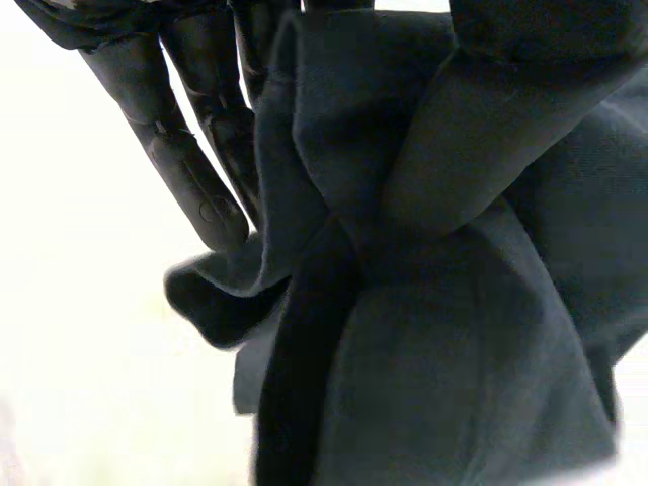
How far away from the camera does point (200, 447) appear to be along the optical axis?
0.46m

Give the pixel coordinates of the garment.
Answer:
(425, 305)
